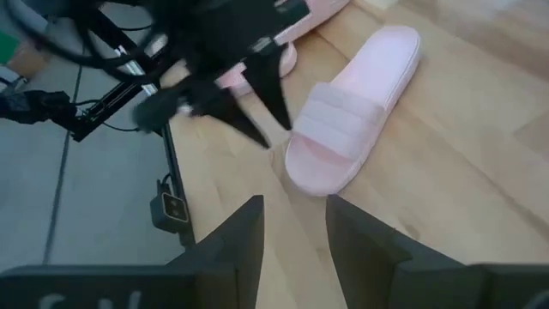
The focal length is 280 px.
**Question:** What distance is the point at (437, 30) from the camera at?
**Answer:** I'd say 0.377 m.

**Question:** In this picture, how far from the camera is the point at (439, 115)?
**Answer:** It's 0.320 m away.

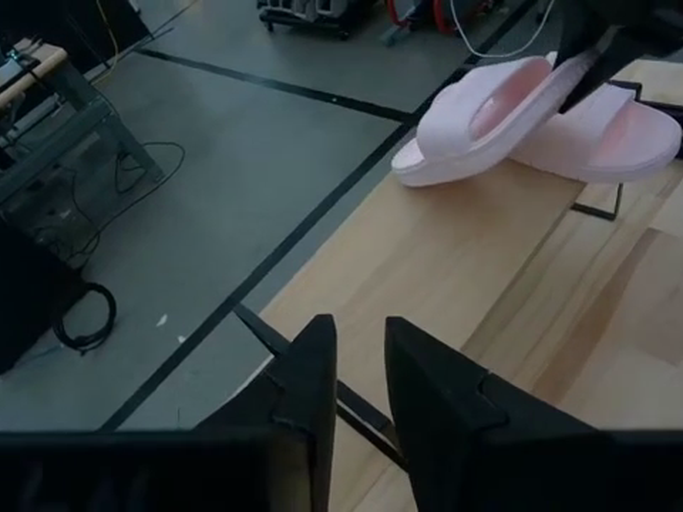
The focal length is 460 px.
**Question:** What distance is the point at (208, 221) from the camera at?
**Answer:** I'd say 2.388 m.

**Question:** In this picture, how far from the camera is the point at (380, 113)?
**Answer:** It's 2.472 m away.

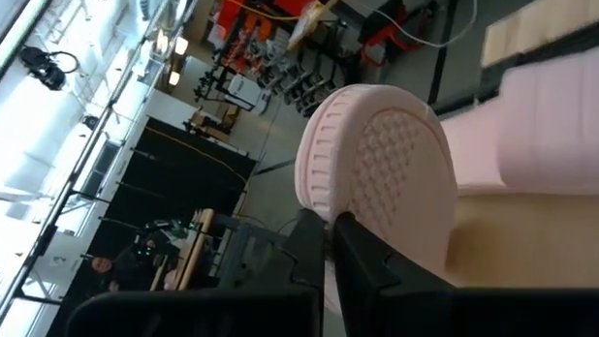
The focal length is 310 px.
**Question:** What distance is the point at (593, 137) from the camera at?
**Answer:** I'd say 0.168 m.

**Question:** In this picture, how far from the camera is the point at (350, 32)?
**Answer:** It's 3.159 m away.

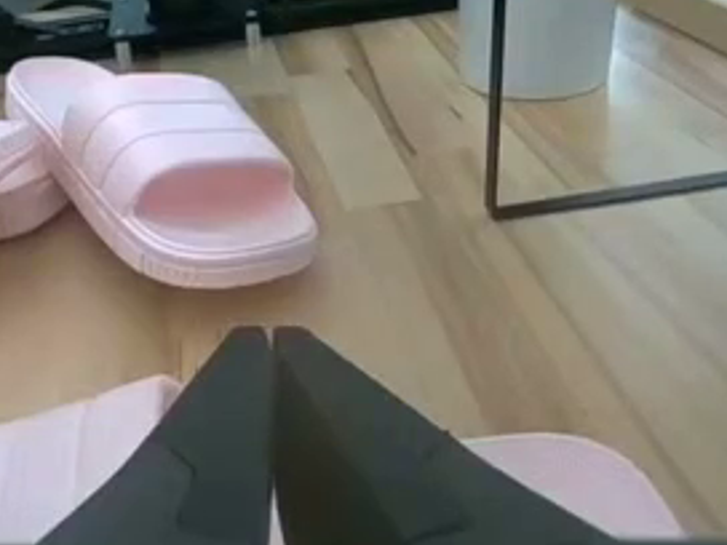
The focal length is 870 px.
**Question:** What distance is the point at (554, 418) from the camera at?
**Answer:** I'd say 0.330 m.

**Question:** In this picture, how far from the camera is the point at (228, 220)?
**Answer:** It's 0.379 m away.

